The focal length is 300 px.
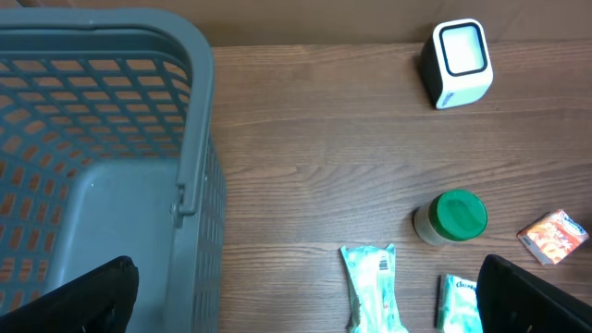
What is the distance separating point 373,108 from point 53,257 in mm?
546

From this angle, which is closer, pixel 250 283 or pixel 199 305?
pixel 199 305

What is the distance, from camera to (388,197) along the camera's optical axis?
481mm

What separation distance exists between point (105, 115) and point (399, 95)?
462mm

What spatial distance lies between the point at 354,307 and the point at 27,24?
1.505 feet

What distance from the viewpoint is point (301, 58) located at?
0.57 m

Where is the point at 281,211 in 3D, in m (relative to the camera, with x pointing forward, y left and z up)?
(0.472, 0.025, -0.069)

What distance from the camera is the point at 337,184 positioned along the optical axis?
488 millimetres

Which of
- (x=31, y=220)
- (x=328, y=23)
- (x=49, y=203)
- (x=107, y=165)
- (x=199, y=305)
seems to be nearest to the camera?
(x=199, y=305)

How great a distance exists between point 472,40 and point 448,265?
363 mm

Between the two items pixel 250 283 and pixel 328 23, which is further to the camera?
pixel 328 23

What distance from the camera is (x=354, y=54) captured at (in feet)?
1.90

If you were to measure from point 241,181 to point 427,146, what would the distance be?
0.32 meters

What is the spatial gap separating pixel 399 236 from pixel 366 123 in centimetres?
19.7

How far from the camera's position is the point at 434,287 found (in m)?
0.43

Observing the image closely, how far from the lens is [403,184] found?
1.601 ft

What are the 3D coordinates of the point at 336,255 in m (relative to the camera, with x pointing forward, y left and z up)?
(0.449, -0.058, -0.132)

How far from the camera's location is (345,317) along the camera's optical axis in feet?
1.38

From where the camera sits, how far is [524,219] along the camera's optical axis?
1.536ft

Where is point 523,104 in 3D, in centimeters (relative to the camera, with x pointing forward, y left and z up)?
(54.0, -41.0, 11.5)

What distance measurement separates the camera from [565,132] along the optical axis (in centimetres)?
52.0

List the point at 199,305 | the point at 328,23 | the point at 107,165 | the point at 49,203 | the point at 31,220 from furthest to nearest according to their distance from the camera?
the point at 328,23 → the point at 107,165 → the point at 49,203 → the point at 31,220 → the point at 199,305

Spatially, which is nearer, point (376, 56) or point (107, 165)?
point (107, 165)
